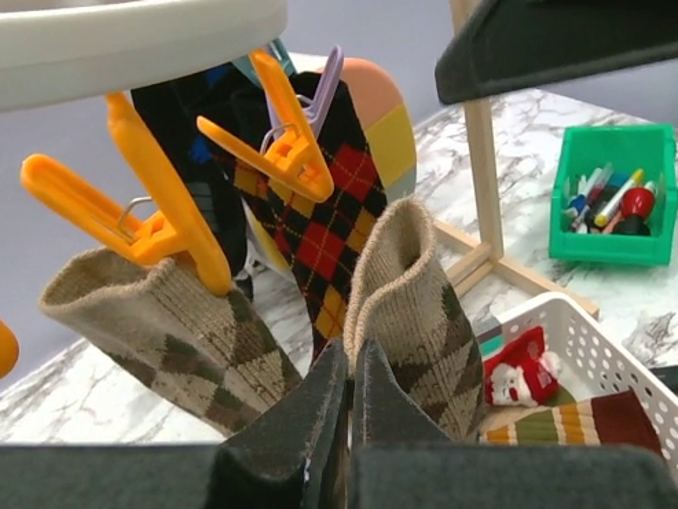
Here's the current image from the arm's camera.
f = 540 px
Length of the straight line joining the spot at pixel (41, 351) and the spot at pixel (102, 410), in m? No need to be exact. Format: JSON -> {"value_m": 0.16}
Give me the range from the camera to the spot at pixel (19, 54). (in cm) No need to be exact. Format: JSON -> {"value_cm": 10}
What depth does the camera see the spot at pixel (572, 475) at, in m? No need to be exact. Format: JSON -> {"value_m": 0.03}
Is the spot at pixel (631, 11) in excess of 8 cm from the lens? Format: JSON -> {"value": true}
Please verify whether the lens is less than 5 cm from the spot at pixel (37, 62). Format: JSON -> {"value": false}
